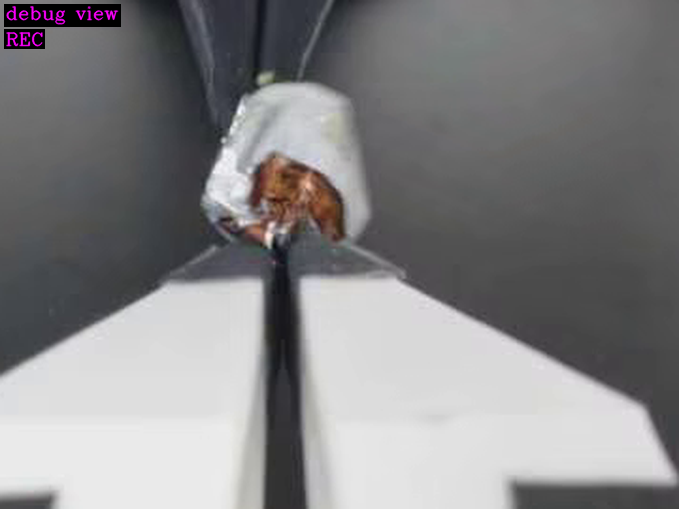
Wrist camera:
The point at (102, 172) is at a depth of 44.5 cm.
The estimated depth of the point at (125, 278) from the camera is 40.9 cm.
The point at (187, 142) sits 46.0 cm from the camera.
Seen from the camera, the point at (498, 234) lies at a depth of 43.7 cm.
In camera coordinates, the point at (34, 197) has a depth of 43.3 cm.
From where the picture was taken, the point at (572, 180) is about 46.2 cm away.
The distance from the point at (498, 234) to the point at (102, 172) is 14.7 cm.
